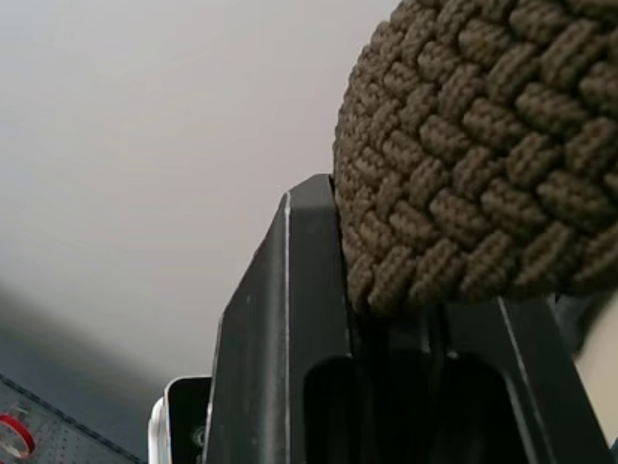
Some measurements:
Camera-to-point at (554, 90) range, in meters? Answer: 0.057
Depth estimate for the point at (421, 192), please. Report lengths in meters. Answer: 0.061
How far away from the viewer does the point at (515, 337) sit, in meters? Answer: 0.064
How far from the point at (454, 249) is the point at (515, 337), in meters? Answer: 0.013
